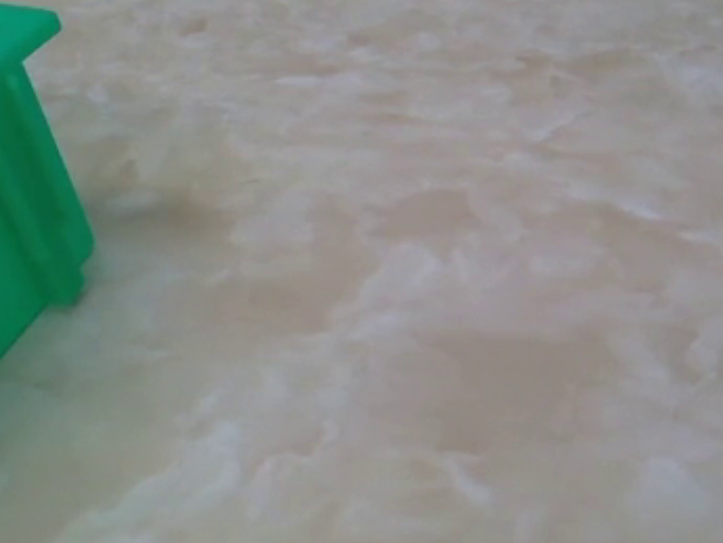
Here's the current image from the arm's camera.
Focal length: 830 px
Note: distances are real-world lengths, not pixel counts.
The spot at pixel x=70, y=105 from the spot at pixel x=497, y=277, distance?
About 19.8 centimeters, straight-line.
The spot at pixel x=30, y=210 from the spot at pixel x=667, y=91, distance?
About 23.8 centimeters, straight-line.
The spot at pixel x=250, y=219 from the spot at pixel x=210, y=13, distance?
About 15.9 centimeters, straight-line.
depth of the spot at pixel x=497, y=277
Depth: 25.4 centimeters.
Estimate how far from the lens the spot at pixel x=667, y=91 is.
Maybe 32.5 centimeters.
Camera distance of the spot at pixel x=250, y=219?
Roughly 28.6 centimeters from the viewpoint.
